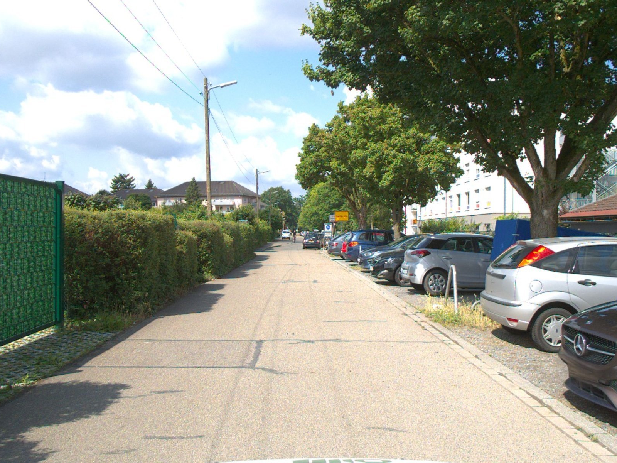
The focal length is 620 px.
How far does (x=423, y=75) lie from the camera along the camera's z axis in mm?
11456

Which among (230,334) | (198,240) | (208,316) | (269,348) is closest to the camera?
(269,348)

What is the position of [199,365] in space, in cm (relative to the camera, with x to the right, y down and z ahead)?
(-123, 144, 707)

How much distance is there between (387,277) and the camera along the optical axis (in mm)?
17850

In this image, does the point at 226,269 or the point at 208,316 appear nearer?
the point at 208,316

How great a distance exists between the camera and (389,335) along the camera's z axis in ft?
30.4

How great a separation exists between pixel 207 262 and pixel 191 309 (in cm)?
768

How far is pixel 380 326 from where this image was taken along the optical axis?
33.3 feet

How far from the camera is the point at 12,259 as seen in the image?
783 cm

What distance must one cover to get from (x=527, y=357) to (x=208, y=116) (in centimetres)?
2036

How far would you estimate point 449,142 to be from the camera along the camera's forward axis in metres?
11.6

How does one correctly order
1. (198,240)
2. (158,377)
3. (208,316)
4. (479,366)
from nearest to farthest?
(158,377), (479,366), (208,316), (198,240)

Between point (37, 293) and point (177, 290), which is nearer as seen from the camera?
point (37, 293)

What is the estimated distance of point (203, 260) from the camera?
19.4 meters

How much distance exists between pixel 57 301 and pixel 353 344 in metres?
4.43

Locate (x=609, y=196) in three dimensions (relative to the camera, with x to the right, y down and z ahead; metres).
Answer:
(12.10, -1.32, 24.98)

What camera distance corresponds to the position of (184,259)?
49.3 feet

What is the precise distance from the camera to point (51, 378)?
6.32 meters

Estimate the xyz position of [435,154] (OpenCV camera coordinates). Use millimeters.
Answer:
(4927, -2837, 24207)

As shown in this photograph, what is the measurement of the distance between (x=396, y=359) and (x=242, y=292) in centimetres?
837

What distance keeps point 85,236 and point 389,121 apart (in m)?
16.4

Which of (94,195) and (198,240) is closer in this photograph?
(198,240)

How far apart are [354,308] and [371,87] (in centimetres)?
439
